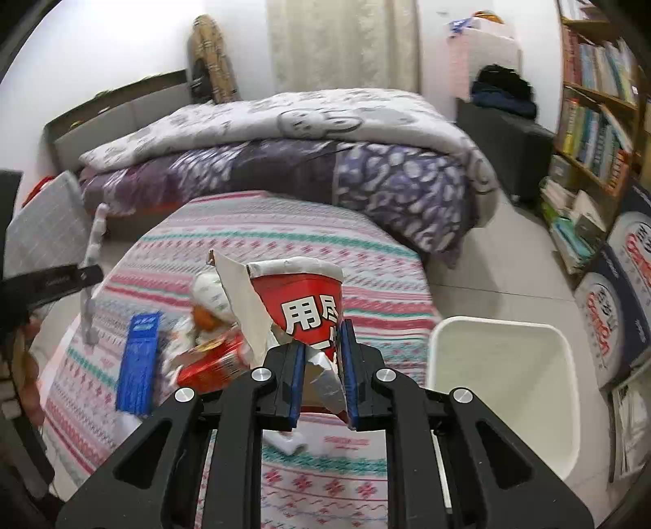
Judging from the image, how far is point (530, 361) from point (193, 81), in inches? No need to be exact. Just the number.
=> 113
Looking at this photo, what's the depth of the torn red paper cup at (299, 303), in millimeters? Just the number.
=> 112
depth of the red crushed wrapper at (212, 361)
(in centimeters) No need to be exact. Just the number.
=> 20
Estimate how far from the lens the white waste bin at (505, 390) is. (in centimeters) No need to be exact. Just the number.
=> 29
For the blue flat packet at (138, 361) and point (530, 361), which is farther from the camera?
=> point (530, 361)
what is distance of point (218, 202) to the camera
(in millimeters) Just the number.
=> 539
